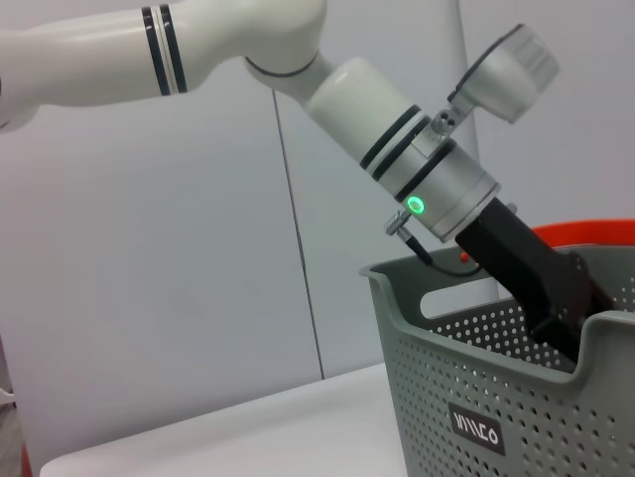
I want to know how far the spot at (x=589, y=123) is from the camera. -> About 71.5 cm
Which one is closer up, the spot at (x=166, y=60) or the spot at (x=205, y=283)? -> The spot at (x=166, y=60)
From the spot at (x=205, y=283), how far is the spot at (x=520, y=193)? -> About 45.2 cm
How far would I have to move to get from the spot at (x=589, y=123) to the spot at (x=166, y=60) in a straight line? -> About 50.3 cm
How far do you reckon the spot at (x=197, y=427) is from the spot at (x=69, y=421)? -> About 17.8 cm
camera to the spot at (x=197, y=427) distance pls -> About 78.4 cm
Judge whether the spot at (x=44, y=383) lies more than 50 cm away from the camera. -> Yes
